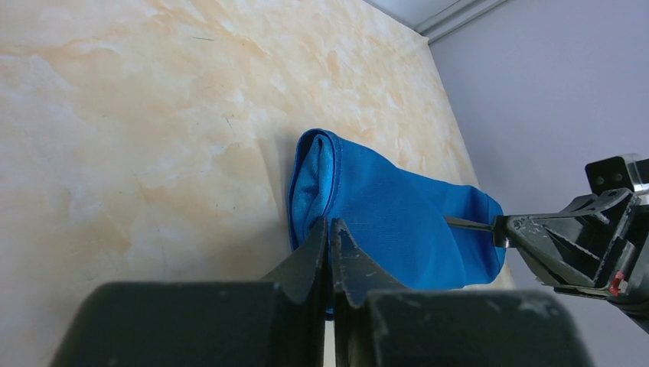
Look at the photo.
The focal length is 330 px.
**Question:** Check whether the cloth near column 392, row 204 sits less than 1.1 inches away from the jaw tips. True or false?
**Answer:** False.

